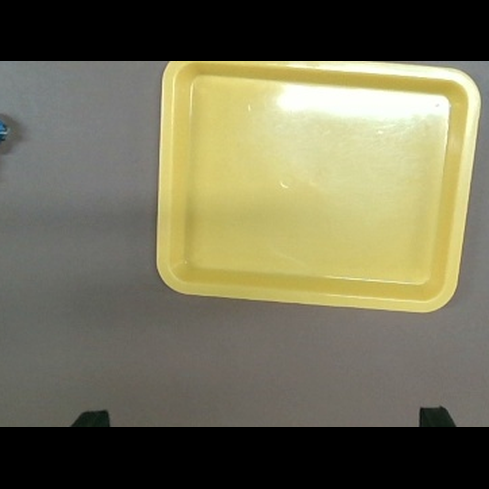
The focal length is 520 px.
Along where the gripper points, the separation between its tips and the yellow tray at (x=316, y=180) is 0.434 m.
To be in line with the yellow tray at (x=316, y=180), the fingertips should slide 0.033 m to the right.
